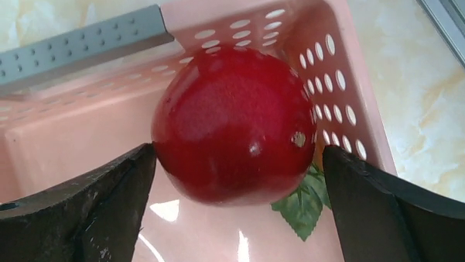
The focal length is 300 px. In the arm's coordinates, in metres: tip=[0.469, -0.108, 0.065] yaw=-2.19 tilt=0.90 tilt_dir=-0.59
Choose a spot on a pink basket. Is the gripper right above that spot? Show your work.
Pink basket: at (64, 129)
Going straight down, the gripper lands at: (239, 153)
Error right in the image: about -0.115 m
Error up in the image: about 0.009 m
Image right, in the arm's axes = (cos(yaw), sin(yaw)) = (cos(-2.19), sin(-2.19)) = (-0.580, -0.814)
Image up, in the arm's axes = (-sin(yaw), cos(yaw)) = (0.814, -0.580)
Move = error right * image right + error up * image up = -0.115 * (-0.580, -0.814) + 0.009 * (0.814, -0.580) = (0.074, 0.088) m
Target = tip + move = (0.469, -0.108) + (0.074, 0.088) = (0.543, -0.020) m
Length of the move = sqrt(0.074^2 + 0.088^2) = 0.115 m
Lined up (within 0.02 m)? 0.115 >= 0.02, so no
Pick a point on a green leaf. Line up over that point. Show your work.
Green leaf: at (302, 208)
Going straight down, the gripper lands at: (239, 153)
Error right in the image: about 0.036 m
Error up in the image: about -0.039 m
Image right, in the arm's axes = (cos(yaw), sin(yaw)) = (cos(-2.19), sin(-2.19)) = (-0.580, -0.814)
Image up, in the arm's axes = (-sin(yaw), cos(yaw)) = (0.814, -0.580)
Move = error right * image right + error up * image up = 0.036 * (-0.580, -0.814) + (-0.039) * (0.814, -0.580) = (-0.053, -0.007) m
Target = tip + move = (0.469, -0.108) + (-0.053, -0.007) = (0.416, -0.115) m
Length of the move = sqrt((-0.053)^2 + (-0.007)^2) = 0.053 m
Lined up already (within 0.02 m)? 0.053 >= 0.02, so no
